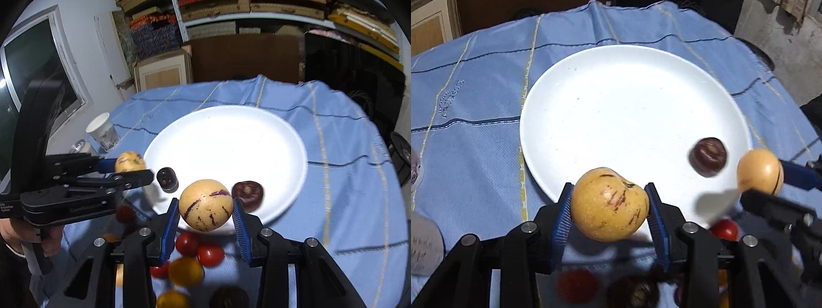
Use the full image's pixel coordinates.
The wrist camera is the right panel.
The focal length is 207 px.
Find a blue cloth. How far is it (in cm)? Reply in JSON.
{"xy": [477, 92], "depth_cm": 25.5}
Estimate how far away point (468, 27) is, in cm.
81.7
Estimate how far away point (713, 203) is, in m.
0.17
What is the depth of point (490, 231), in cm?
15.5
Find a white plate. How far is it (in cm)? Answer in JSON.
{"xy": [612, 105], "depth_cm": 24.9}
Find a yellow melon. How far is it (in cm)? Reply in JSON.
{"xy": [610, 204], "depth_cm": 8.8}
